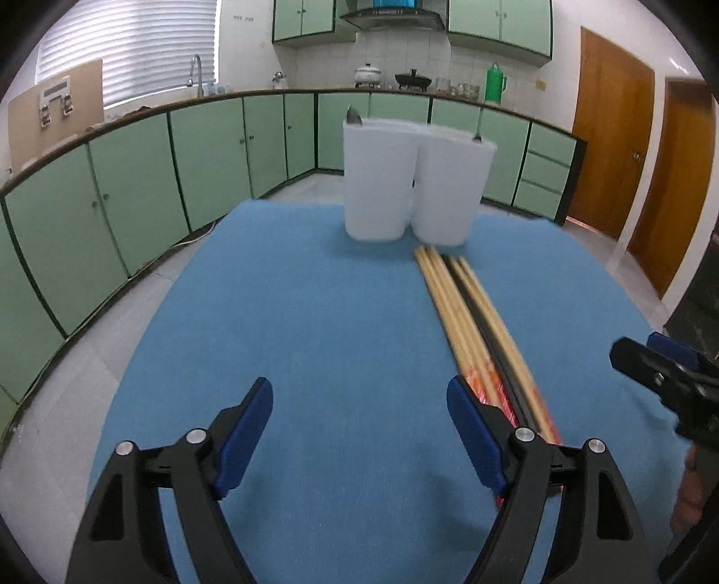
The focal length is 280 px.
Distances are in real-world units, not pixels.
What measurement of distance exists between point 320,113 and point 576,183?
209.1cm

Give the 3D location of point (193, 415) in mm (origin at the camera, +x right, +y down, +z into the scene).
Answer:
(-101, 67, 136)

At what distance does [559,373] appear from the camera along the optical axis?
0.541 feet

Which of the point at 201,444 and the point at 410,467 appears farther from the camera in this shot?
the point at 410,467

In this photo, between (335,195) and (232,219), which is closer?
(232,219)

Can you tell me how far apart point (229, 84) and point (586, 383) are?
98.95 inches

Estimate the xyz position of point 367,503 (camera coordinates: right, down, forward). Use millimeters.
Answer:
(4, 97, 109)

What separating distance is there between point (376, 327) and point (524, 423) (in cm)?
12.2

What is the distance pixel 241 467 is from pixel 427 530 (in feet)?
0.311

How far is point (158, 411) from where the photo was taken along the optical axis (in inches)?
5.25

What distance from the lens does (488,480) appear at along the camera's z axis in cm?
6.3

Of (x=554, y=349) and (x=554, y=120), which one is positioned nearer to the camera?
(x=554, y=349)

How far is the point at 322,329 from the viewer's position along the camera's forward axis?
19.4 centimetres

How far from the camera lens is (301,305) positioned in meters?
0.211

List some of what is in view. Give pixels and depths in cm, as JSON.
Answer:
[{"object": "blue mat", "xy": [314, 337], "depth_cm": 18.9}, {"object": "white two-compartment utensil holder", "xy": [415, 180], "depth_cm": 24.7}]

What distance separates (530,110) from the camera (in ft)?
5.140

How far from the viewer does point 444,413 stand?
0.484ft

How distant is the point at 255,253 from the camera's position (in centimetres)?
26.8
